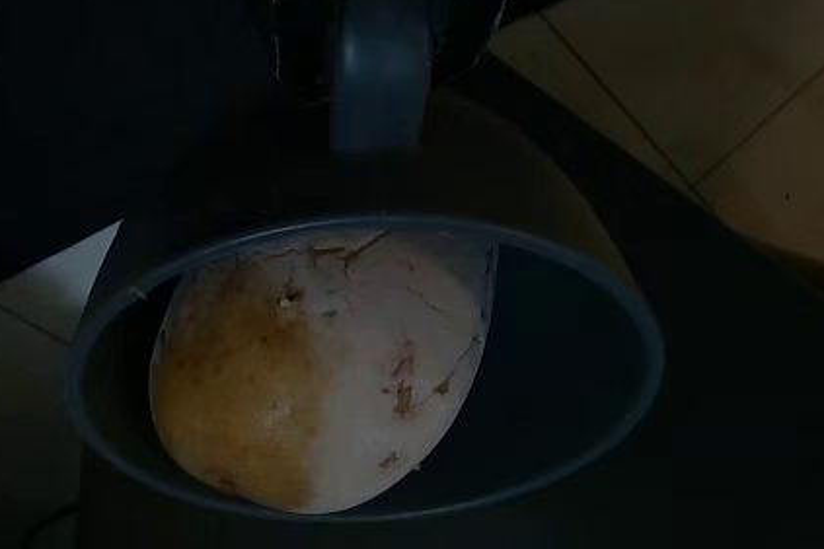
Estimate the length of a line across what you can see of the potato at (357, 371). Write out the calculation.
Physical size ≈ 5.4 cm
Endpoints: (153, 361), (472, 377)
Size in pixels = sqrt((472 - 153)^2 + (377 - 361)^2) = 319 px
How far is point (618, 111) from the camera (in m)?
0.813
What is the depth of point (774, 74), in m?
0.843
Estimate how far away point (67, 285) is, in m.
0.762
